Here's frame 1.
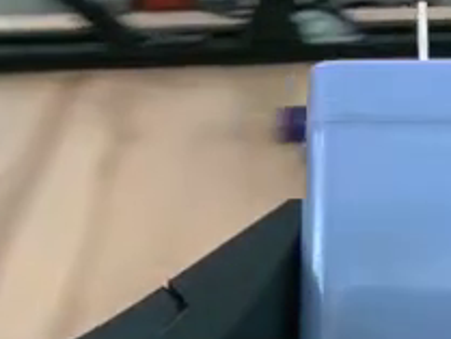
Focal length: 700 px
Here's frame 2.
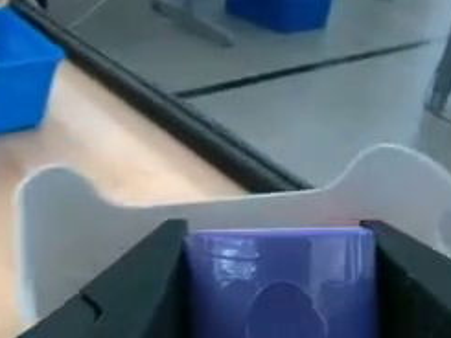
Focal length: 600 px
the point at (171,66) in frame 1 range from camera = 68.5 cm.
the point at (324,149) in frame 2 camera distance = 232.3 cm.
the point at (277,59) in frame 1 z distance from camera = 67.9 cm.
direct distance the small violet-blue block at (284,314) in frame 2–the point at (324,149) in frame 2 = 227.4 cm.
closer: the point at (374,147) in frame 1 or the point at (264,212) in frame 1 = The point at (374,147) in frame 1.
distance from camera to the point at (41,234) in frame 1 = 45.5 cm.
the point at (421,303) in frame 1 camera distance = 8.0 cm.
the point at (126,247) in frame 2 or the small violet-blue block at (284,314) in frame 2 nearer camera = The small violet-blue block at (284,314) in frame 2.
